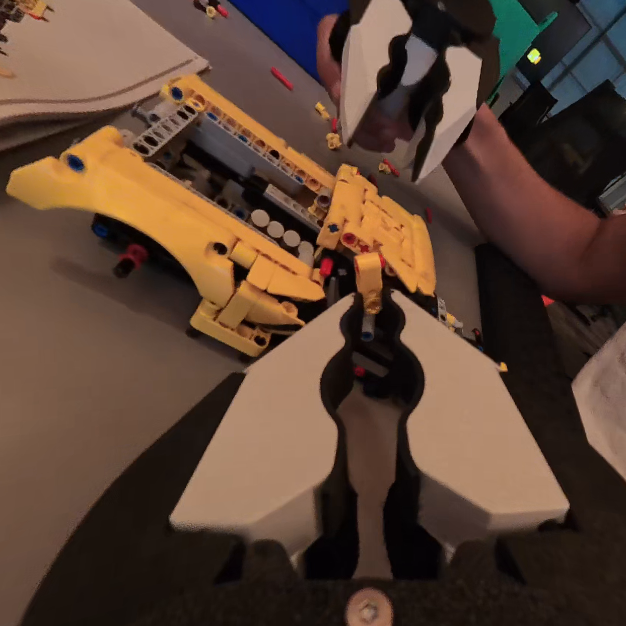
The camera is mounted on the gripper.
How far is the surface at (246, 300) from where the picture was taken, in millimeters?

155 mm

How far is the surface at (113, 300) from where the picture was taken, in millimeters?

173 mm

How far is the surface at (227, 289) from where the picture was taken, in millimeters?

156 mm

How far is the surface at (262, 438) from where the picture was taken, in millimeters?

80 mm

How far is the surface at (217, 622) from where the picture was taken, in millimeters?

50 mm

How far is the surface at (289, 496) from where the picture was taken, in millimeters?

68 mm

